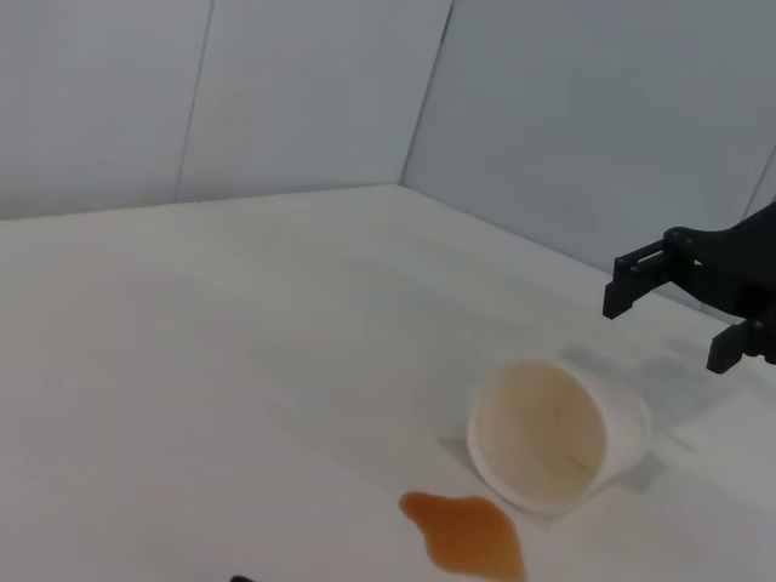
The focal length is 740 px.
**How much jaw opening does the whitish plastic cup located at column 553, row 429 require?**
9.0 cm

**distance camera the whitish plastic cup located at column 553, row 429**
39.0 cm

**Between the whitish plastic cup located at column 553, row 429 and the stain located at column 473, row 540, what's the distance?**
9.0 cm

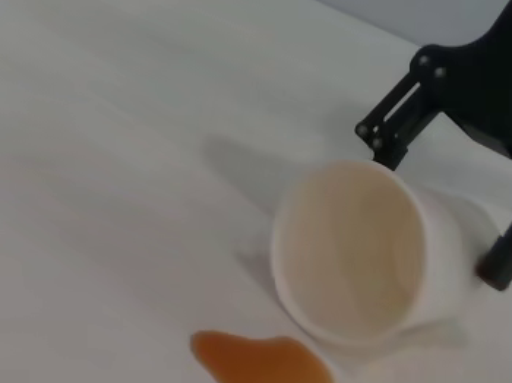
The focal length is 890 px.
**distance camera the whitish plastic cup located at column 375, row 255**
36.8 cm

